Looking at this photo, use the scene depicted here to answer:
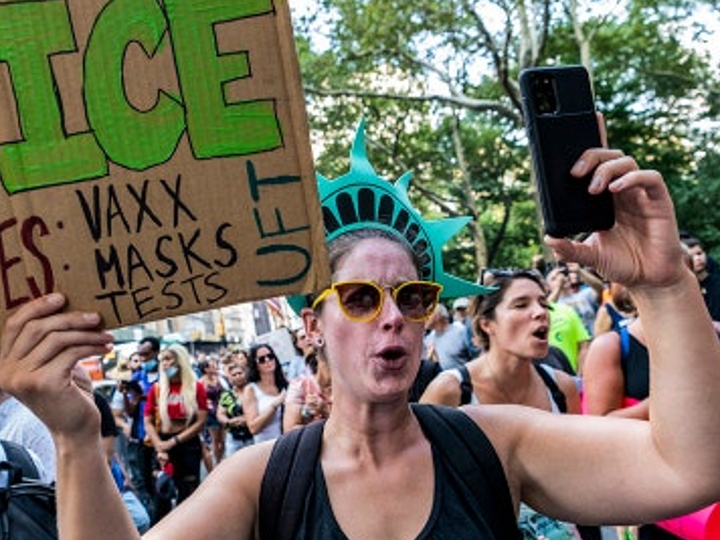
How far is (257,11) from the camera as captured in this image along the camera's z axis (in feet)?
5.85

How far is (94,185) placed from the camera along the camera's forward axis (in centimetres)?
174

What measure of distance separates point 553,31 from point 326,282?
24709 mm

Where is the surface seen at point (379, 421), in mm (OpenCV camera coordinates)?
(39, 314, 2206)

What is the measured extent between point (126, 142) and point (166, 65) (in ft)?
0.48

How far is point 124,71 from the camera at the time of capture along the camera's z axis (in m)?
1.74

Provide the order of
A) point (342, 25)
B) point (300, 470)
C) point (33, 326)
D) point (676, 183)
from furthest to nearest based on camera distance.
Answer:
point (676, 183) → point (342, 25) → point (300, 470) → point (33, 326)

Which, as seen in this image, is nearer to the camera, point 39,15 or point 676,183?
point 39,15

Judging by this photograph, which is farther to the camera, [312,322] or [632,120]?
[632,120]

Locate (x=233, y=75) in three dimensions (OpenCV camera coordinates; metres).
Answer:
(-0.21, -0.33, 1.78)

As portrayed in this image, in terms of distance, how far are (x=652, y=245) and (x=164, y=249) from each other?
2.69 feet

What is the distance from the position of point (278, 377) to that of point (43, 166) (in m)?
9.04

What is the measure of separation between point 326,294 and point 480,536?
2.02ft

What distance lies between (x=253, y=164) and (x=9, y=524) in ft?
4.54

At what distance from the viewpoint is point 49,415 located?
1.66 metres

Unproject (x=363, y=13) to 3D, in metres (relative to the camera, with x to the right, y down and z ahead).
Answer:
(0.04, -4.21, 17.56)

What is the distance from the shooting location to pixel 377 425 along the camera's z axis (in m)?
2.21

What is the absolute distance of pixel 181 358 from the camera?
1025cm

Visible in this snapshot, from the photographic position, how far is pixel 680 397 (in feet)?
6.14

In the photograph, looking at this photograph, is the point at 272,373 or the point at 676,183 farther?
the point at 676,183

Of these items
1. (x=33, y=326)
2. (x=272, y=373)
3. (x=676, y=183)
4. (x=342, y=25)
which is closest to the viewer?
(x=33, y=326)

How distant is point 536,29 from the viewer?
1972 cm

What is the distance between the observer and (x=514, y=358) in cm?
459
